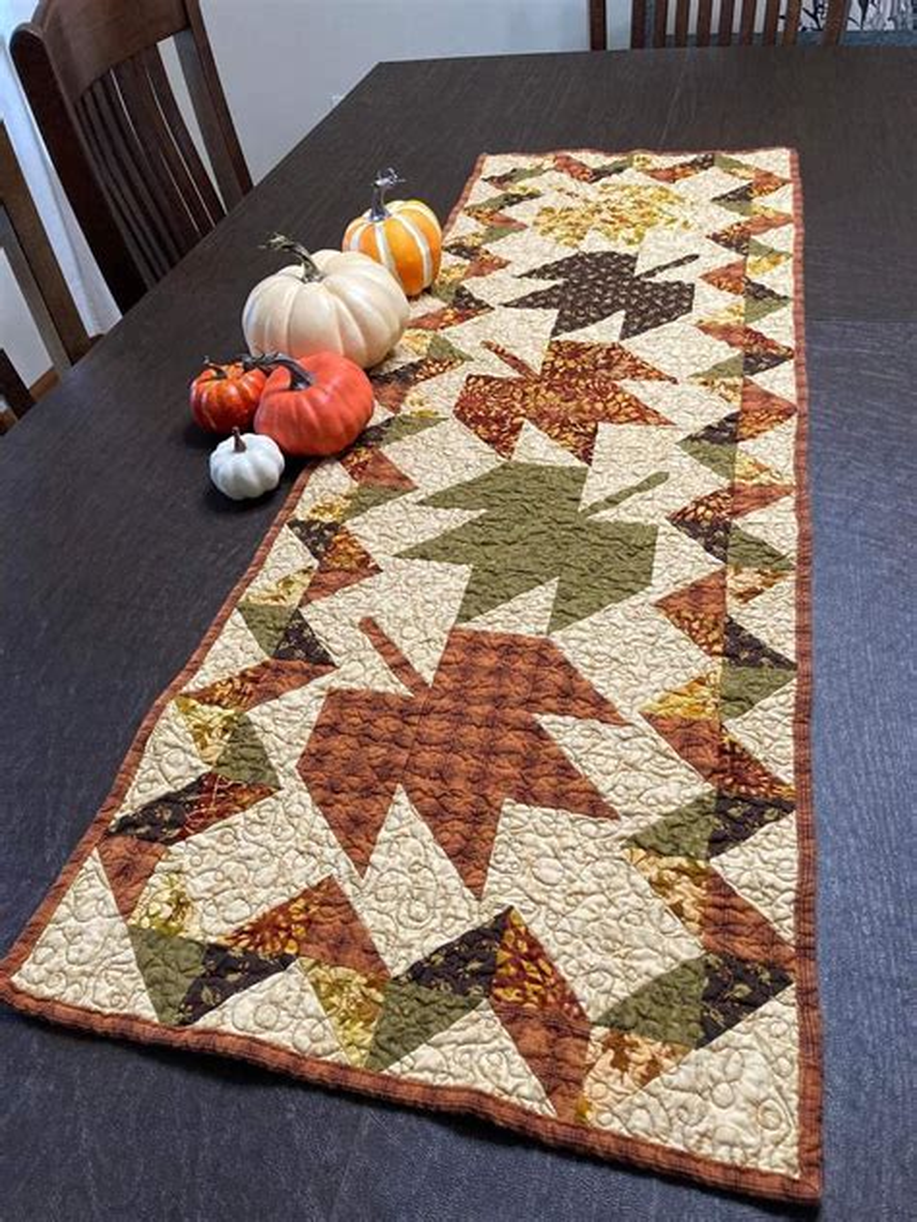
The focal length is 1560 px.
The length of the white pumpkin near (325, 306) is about 0.16 meters.
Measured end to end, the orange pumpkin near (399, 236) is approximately 0.12 meters.
